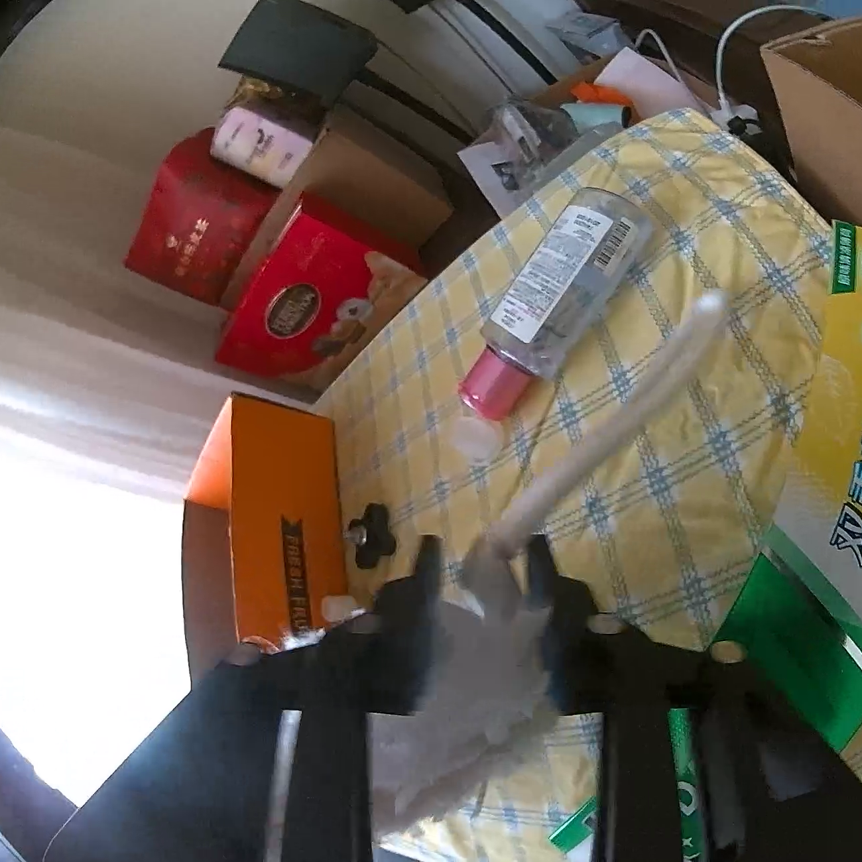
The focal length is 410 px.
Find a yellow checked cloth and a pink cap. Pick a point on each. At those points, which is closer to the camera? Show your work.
Yellow checked cloth: at (664, 531), depth ~ 14.3 cm
Pink cap: at (495, 384), depth ~ 18.8 cm
Compare the depths: 14.3 < 18.8
Answer: yellow checked cloth
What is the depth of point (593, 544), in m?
0.162
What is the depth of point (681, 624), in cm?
12.8
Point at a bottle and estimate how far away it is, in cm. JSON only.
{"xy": [576, 267], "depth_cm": 16.2}
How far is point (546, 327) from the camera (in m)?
0.171
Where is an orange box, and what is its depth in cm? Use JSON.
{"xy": [263, 552], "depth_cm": 22.4}
